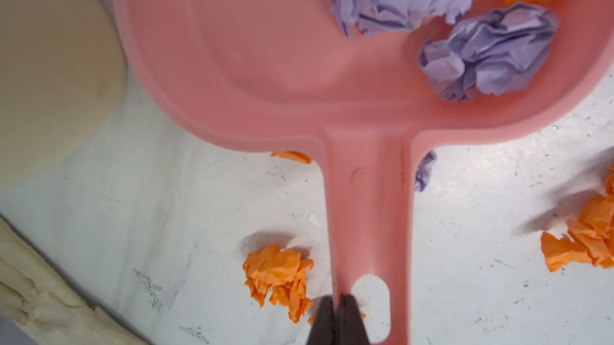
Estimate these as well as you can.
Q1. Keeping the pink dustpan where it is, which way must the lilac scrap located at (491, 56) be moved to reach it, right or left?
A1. left

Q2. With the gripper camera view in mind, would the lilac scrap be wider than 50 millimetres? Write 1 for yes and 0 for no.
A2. 0

